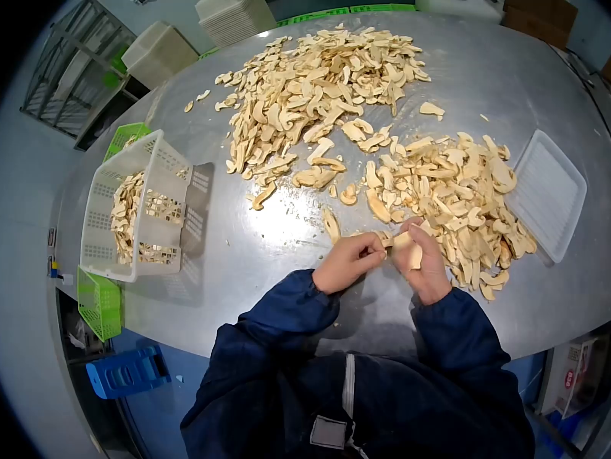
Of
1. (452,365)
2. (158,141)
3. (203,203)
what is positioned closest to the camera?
(452,365)

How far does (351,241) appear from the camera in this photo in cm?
34.5

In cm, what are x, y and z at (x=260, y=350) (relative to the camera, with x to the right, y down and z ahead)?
(-7.3, 18.1, 32.1)

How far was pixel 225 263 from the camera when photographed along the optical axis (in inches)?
20.30

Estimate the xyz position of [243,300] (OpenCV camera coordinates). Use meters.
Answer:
(-0.136, 0.149, 0.479)

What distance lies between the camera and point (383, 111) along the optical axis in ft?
1.52

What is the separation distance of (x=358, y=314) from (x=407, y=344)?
10.9 cm

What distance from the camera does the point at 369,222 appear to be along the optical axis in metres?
0.43

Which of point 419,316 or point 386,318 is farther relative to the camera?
point 386,318

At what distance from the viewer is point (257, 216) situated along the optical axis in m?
0.50

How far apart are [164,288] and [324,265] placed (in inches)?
19.56

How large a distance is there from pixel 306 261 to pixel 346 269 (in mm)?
139

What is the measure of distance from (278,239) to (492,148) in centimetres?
51.1

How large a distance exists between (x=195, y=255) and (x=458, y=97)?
763 mm

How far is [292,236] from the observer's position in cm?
47.2

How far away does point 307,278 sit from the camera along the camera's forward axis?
34.8 centimetres

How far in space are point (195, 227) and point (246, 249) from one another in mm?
176

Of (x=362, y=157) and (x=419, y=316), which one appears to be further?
(x=362, y=157)

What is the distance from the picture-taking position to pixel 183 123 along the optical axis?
2.207 ft

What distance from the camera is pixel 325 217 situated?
450 millimetres

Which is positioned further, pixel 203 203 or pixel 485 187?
pixel 203 203

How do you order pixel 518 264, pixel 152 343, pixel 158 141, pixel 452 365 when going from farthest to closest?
pixel 152 343 > pixel 158 141 > pixel 518 264 > pixel 452 365

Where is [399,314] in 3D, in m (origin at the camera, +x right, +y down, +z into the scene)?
(0.167, 0.153, 0.381)
